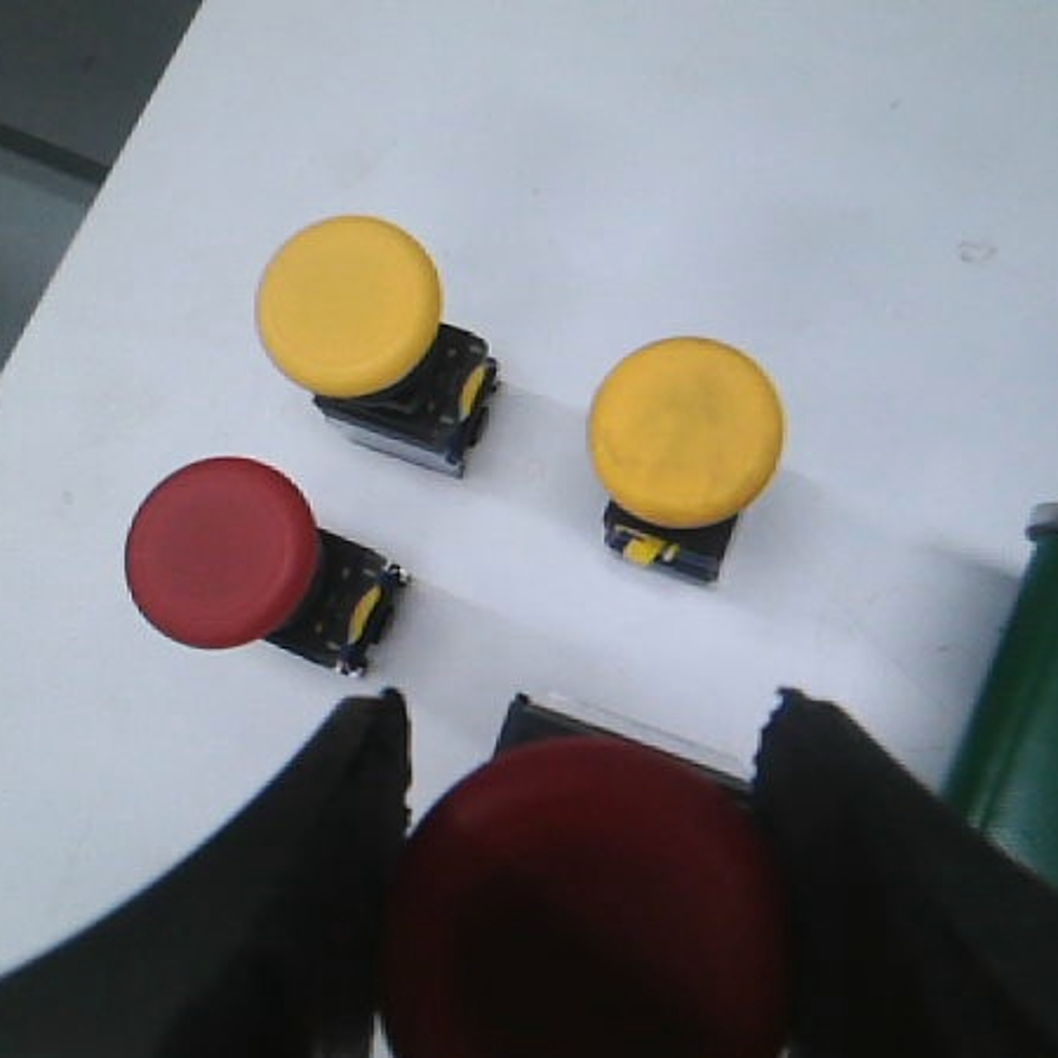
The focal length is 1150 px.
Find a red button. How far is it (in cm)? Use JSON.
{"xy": [222, 541], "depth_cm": 22.8}
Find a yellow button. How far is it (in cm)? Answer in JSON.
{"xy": [346, 299], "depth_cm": 23.6}
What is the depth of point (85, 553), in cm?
31.0
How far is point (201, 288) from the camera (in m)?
0.324
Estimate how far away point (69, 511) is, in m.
0.313
